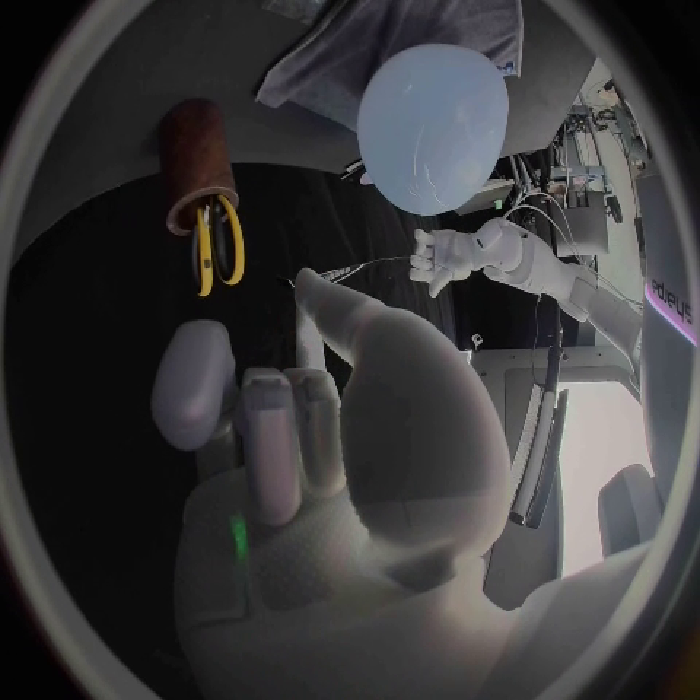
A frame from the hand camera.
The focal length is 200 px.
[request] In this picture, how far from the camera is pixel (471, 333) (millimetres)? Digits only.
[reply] 2465
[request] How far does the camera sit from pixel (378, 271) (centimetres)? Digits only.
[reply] 109.4
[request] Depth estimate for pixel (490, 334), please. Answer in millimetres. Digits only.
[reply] 2320
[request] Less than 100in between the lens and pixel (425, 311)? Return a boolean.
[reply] true
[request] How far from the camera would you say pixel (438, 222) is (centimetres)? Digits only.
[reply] 205.8
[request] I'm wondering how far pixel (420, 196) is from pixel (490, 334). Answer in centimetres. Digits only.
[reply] 290.9
